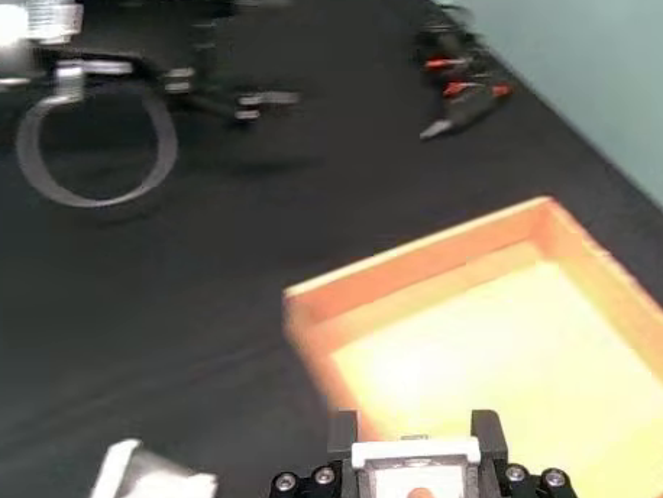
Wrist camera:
[INFO] the tan box at <591, 378> z-depth: 13.7 inches
[INFO] point-to-point distance the spot at <3, 193>–the spot at <232, 491>: 10.3 inches
[INFO] the spot at <306, 437> depth (from camera): 12.2 inches
[INFO] closer one (the spot at <162, 311>, the spot at <232, 491>): the spot at <232, 491>
[INFO] distance camera to the spot at <3, 193>: 15.9 inches
[INFO] farther from camera (the spot at <390, 364> vs the spot at <545, 229>): the spot at <545, 229>
[INFO] the tan box at <591, 378> to the spot at <306, 437> straight line: 7.1 inches
